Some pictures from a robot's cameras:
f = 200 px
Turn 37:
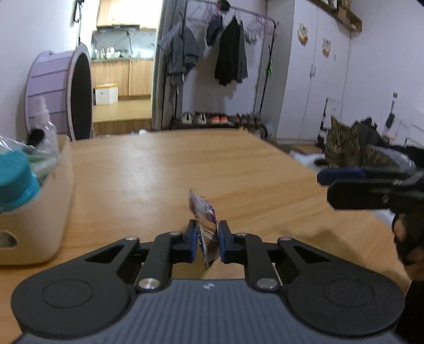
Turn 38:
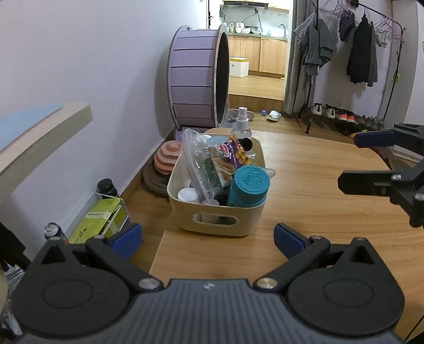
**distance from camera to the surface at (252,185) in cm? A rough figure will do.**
23 centimeters

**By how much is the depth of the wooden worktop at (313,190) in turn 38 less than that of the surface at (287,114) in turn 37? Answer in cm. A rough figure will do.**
168 centimeters

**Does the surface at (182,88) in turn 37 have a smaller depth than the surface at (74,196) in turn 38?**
no

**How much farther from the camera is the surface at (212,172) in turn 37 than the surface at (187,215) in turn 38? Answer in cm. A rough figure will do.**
8 centimeters

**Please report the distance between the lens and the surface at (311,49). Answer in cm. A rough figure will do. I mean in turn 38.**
135 centimeters

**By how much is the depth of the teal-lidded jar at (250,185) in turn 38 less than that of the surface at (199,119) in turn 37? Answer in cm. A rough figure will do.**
172 centimeters

